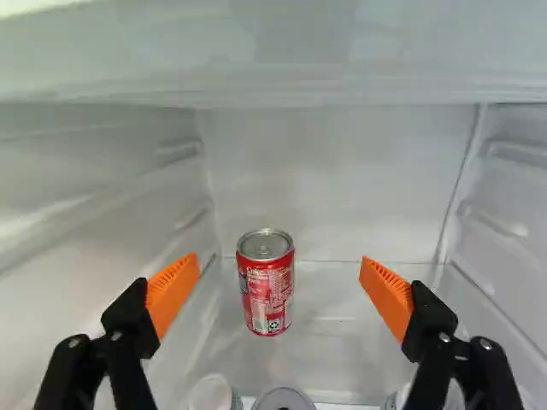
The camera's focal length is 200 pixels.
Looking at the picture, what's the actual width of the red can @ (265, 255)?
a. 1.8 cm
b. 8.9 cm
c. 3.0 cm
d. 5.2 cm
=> d
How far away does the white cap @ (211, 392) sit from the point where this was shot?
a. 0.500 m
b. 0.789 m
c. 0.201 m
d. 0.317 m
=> c
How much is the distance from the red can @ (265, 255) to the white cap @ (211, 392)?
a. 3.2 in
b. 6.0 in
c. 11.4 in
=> b
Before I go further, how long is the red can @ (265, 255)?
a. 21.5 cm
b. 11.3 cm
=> b
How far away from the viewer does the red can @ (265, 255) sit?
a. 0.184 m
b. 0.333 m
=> a
